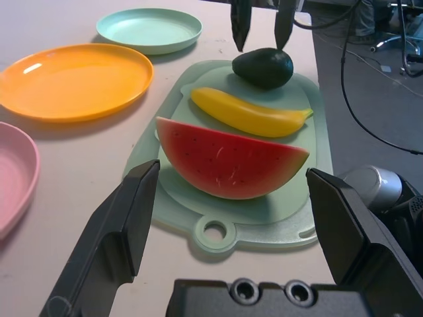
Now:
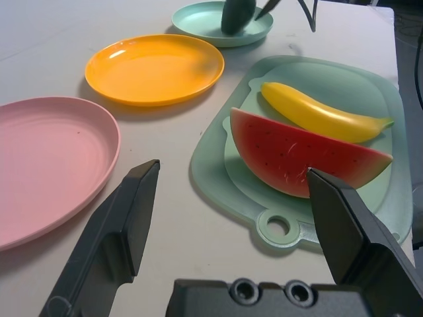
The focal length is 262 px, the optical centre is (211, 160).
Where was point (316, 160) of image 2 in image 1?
[243, 162]
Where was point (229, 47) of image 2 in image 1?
[159, 54]
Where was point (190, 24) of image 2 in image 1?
[117, 33]
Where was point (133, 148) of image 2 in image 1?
[57, 168]
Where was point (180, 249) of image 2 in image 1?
hidden
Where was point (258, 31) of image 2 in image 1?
[188, 37]
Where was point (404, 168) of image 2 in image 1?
[327, 159]
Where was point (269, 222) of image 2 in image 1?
[206, 229]
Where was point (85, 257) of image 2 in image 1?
on the gripper
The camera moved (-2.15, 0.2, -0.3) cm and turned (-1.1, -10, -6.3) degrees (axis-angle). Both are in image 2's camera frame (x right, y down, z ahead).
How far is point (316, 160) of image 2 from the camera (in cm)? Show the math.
In image 1: (243, 162)
Lens distortion: small
With the camera's turn undone = (243, 162) rotated by (1.1, 10, 6.3) degrees = (291, 163)
Parallax in x = 291 − 316 = -25 px
Pixels from centre = 291 − 211 = 80 px
Depth = (focal length × move right − pixels from centre × move ahead) ÷ parallax = (262 × (-2.15) − 80 × (-0.3)) ÷ (-25) = (-563.3 − (-24)) ÷ (-25) = -539.3 ÷ (-25) = 21.6 cm
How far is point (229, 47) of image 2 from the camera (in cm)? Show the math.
In image 1: (159, 54)
Lens distortion: small
With the camera's turn undone = (159, 54) rotated by (1.1, 10, 6.3) degrees = (217, 47)
Parallax in x = 217 − 229 = -12 px
Pixels from centre = 217 − 211 = 6 px
Depth = (focal length × move right − pixels from centre × move ahead) ÷ parallax = (262 × (-2.15) − 6 × (-0.3)) ÷ (-12) = (-563.3 − (-1.8)) ÷ (-12) = -561.5 ÷ (-12) = 46.8 cm
